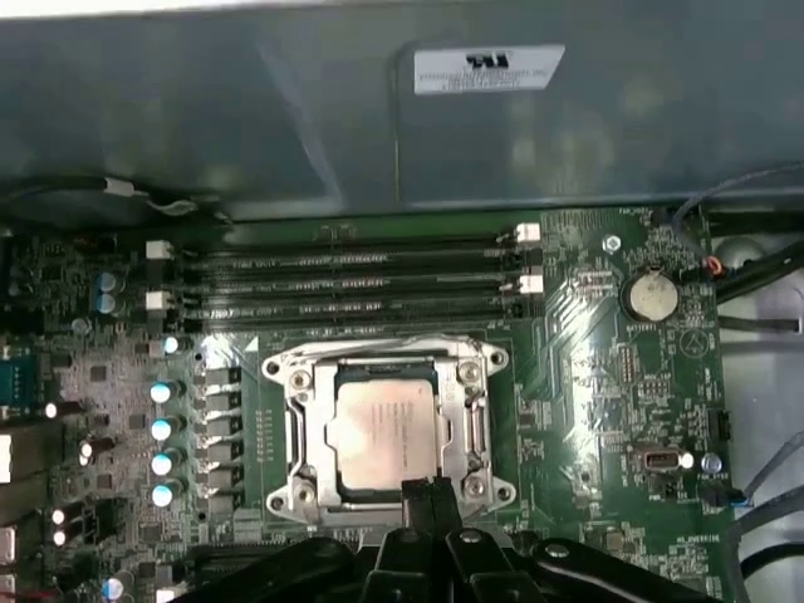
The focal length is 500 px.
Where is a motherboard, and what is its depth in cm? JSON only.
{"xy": [235, 388], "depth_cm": 20.9}
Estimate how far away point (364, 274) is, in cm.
21.1
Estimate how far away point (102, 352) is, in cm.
21.0
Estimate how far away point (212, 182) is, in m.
0.174
